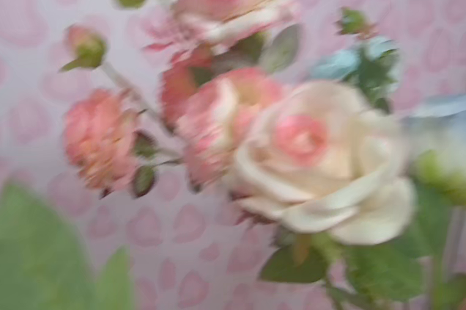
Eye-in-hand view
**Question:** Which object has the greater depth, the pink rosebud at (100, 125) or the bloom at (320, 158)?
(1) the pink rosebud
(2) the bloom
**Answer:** (1) the pink rosebud

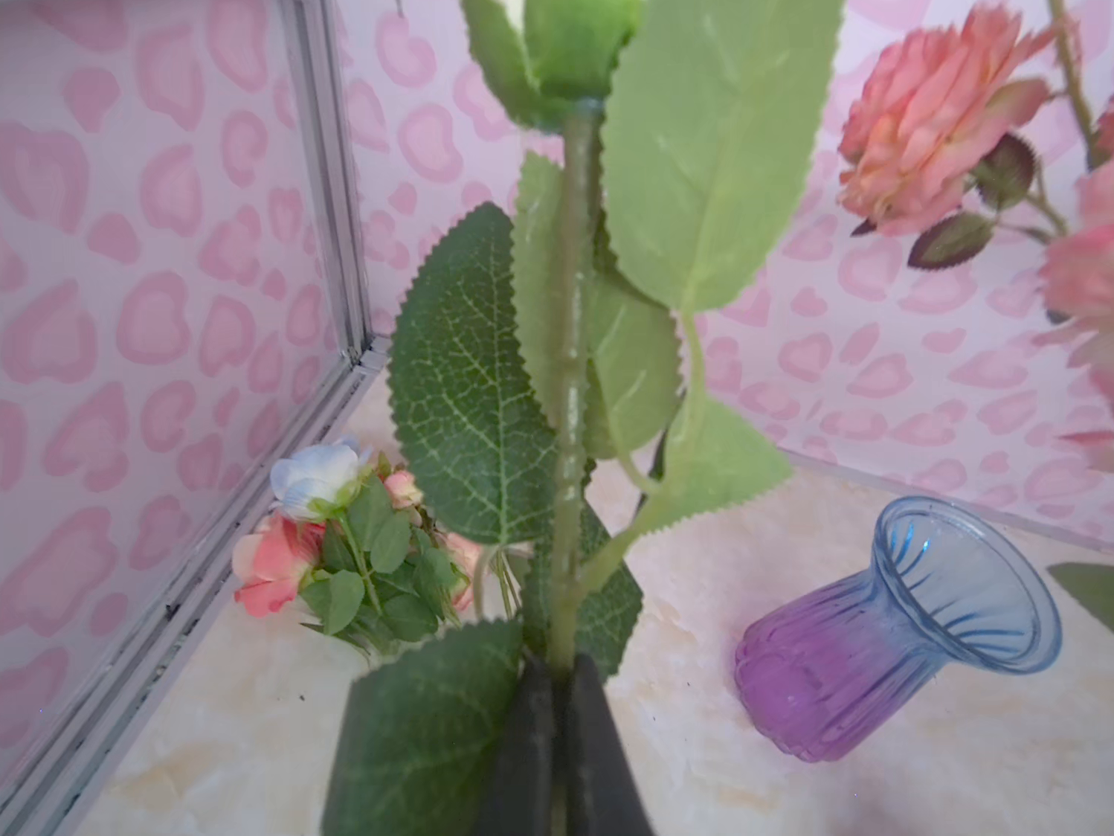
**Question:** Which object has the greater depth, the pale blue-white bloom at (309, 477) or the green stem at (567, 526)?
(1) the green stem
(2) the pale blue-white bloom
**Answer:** (2) the pale blue-white bloom

